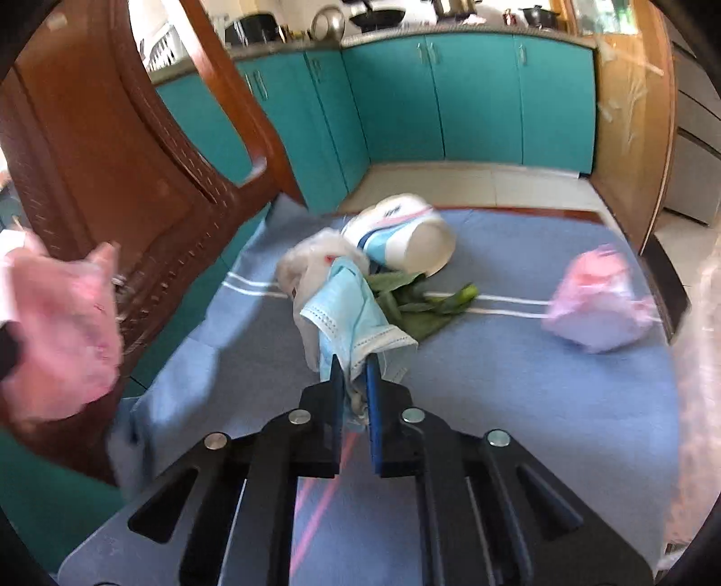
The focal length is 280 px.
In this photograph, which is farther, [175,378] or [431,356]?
[175,378]

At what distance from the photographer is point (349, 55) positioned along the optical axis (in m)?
1.004

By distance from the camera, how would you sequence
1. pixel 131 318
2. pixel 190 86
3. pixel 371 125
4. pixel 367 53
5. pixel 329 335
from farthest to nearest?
pixel 371 125
pixel 367 53
pixel 190 86
pixel 131 318
pixel 329 335

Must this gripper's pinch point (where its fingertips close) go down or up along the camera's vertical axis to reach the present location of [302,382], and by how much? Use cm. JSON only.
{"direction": "down", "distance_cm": 2.9}

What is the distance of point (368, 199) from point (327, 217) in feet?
3.264

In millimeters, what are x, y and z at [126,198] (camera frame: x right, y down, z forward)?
(-188, -77, 159)

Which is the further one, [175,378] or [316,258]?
[175,378]

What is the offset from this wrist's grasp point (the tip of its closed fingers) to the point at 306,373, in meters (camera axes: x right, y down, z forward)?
(-0.039, 0.023, 0.070)

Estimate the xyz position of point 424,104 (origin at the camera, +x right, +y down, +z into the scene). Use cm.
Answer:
(33.2, -92.8, 111.3)

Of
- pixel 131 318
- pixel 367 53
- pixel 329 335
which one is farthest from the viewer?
pixel 367 53

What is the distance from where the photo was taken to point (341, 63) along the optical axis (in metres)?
1.021

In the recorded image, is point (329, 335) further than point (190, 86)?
No

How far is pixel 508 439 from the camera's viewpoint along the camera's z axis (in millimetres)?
63

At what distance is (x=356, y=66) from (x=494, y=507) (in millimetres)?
1542

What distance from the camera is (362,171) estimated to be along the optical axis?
4.532 feet

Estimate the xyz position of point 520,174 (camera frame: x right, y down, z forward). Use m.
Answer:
(0.850, -0.615, 1.166)

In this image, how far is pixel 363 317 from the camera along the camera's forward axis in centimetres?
13.2

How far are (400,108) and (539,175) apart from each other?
801 millimetres

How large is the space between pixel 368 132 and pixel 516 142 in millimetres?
787

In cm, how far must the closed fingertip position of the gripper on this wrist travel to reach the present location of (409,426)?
5.7

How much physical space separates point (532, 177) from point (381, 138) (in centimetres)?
83.6

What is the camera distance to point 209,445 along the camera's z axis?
63mm

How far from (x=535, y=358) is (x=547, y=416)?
0.137 feet

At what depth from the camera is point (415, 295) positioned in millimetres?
200

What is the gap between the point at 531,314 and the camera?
176mm

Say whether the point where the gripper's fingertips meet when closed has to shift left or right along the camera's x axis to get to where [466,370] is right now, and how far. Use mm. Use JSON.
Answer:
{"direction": "right", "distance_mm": 70}

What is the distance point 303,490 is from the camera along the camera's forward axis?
13.6 centimetres
